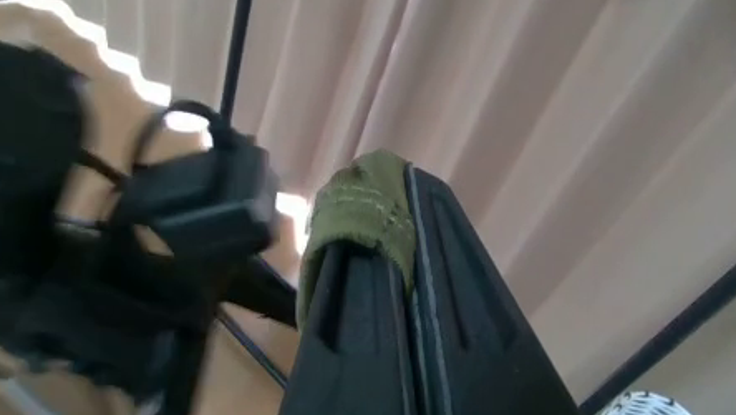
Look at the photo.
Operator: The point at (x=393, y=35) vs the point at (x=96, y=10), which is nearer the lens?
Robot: the point at (x=393, y=35)
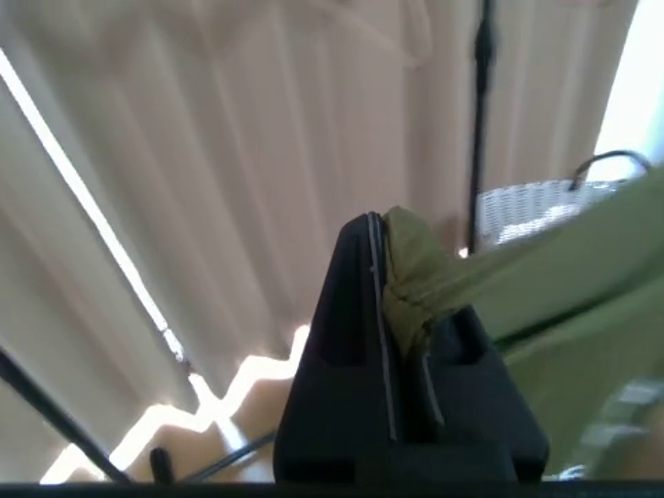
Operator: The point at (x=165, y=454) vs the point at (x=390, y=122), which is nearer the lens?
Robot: the point at (x=390, y=122)
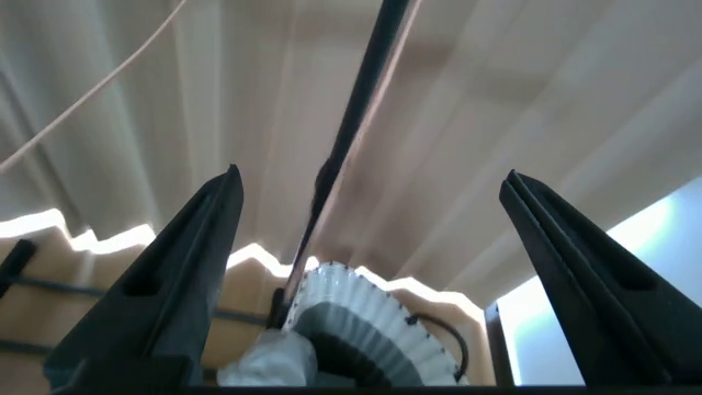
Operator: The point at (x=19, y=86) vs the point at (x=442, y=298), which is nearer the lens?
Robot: the point at (x=19, y=86)
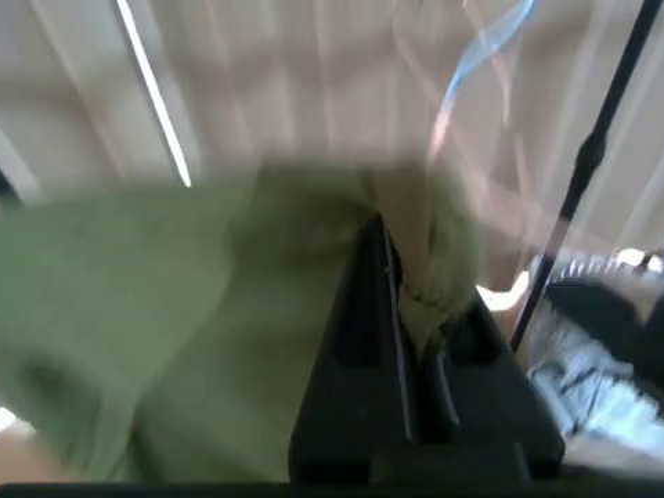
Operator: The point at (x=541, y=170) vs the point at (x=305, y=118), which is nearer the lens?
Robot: the point at (x=305, y=118)
